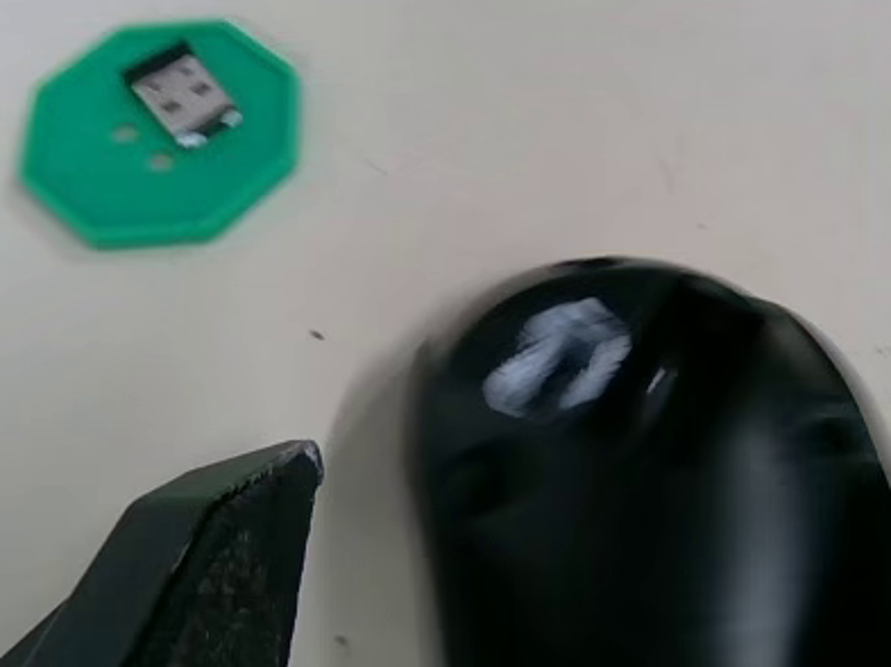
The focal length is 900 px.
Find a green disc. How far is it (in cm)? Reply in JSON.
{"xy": [162, 130], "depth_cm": 16.2}
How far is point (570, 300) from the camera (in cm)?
12.0
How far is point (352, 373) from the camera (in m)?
0.141
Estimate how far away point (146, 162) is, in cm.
15.8
